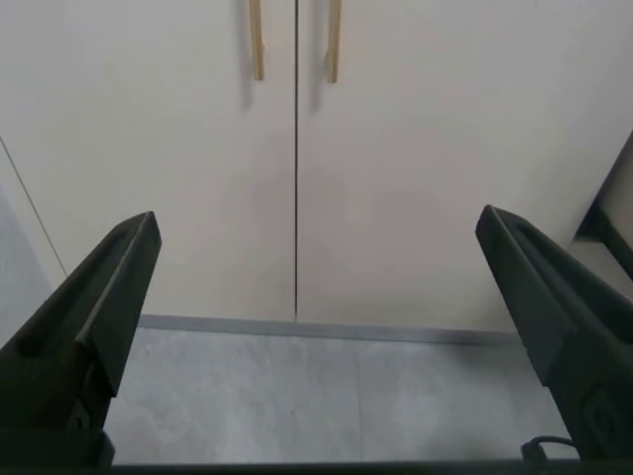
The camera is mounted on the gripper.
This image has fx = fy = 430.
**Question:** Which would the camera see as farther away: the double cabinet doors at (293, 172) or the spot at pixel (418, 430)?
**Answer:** the spot at pixel (418, 430)

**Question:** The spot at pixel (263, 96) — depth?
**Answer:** ~19.4 in

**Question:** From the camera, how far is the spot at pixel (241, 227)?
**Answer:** ~24.4 in

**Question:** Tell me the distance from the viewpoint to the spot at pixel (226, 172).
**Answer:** ~22.0 in

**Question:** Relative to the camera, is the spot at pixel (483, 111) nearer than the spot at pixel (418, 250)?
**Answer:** yes

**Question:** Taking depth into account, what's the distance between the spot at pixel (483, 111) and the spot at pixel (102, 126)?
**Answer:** ~18.1 in

